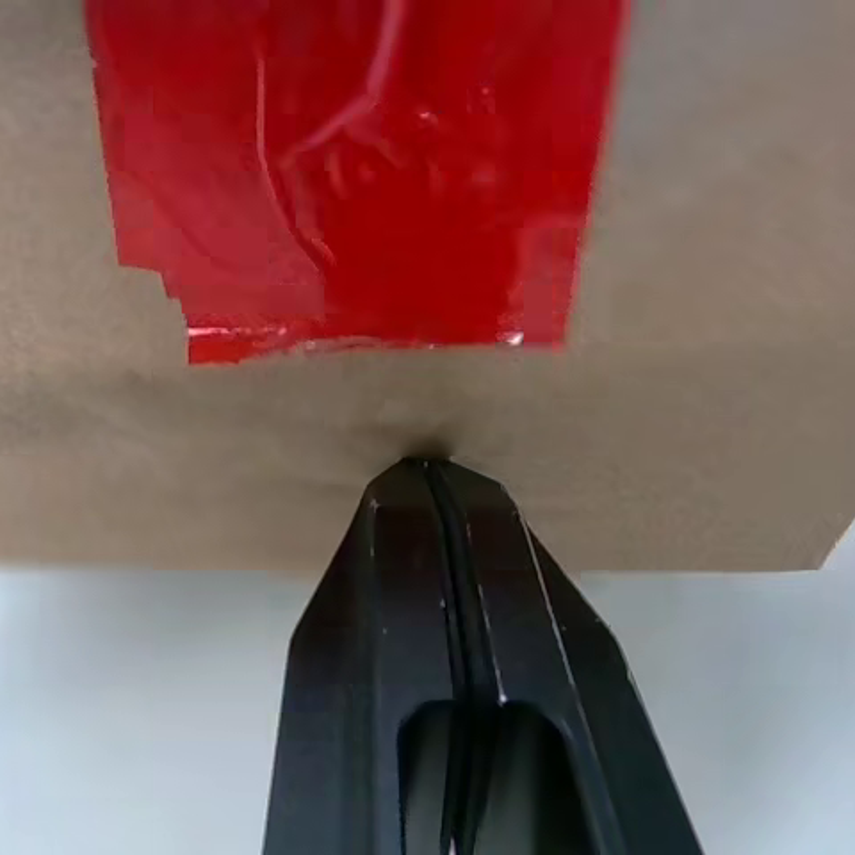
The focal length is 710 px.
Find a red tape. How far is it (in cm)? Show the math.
Pixel: (344, 161)
Opposite edges: (107, 181), (592, 181)
Size in the image = 592 - 107 = 485 px
True size ≈ 4.5 cm
Depth = focal length * true size / size in the image = 710 * 4.5 / 485 = 6.6 cm
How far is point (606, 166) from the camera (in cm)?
6.4
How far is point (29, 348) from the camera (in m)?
0.077
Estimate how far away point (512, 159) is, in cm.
6.3
